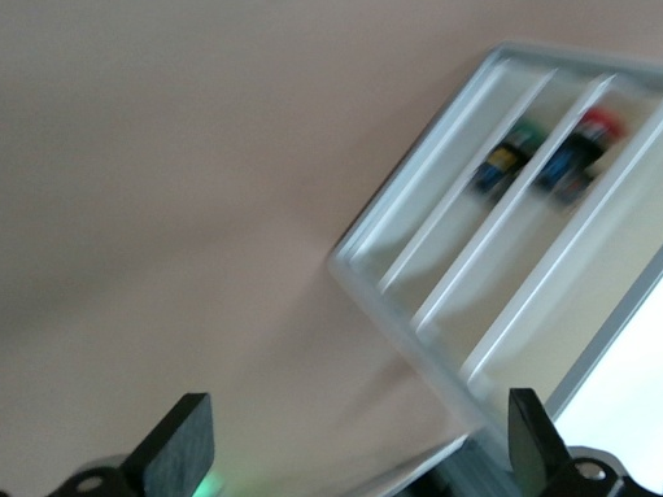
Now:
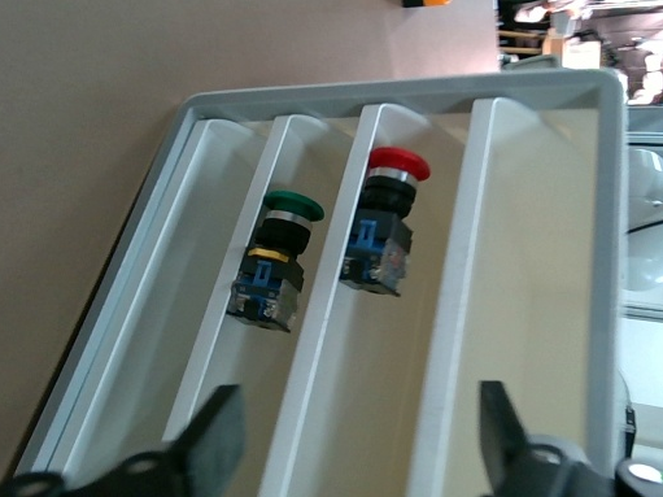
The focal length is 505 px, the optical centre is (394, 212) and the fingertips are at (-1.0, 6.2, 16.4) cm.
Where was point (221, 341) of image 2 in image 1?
[458, 202]
